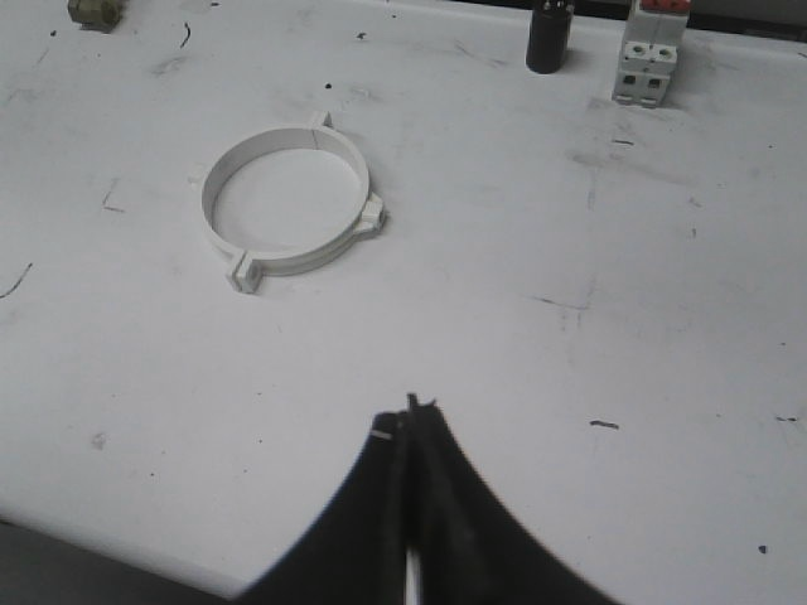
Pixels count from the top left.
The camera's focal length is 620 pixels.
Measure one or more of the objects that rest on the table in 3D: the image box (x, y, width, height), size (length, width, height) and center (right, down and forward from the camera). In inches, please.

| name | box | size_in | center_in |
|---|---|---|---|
| white plastic ring | [202, 112, 183, 182] | [4.8, 4.7, 0.8] | [-3.2, -2.9, 17.1] |

